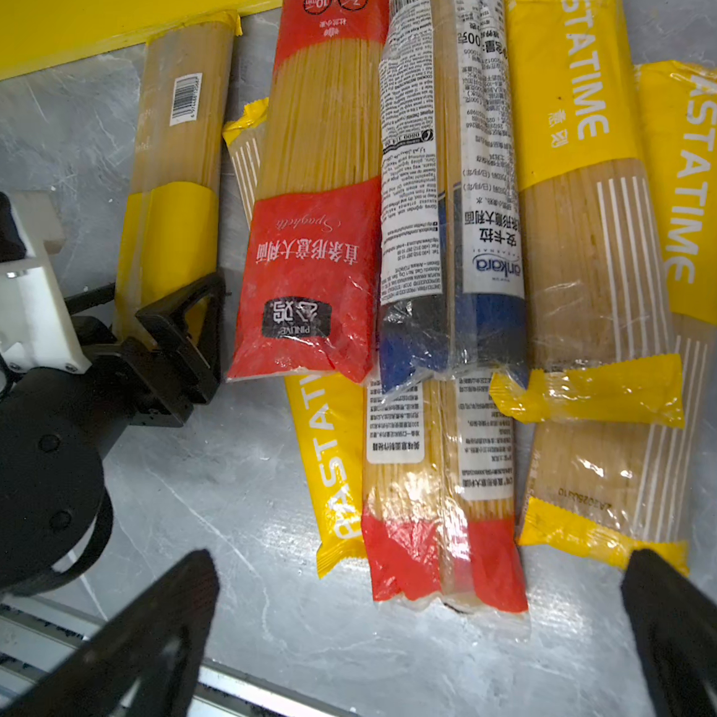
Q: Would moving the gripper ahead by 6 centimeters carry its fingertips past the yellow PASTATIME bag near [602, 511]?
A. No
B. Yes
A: A
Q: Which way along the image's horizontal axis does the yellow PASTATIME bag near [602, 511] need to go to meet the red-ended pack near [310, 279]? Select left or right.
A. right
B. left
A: B
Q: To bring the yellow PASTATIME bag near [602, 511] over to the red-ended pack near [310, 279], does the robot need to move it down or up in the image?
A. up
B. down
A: A
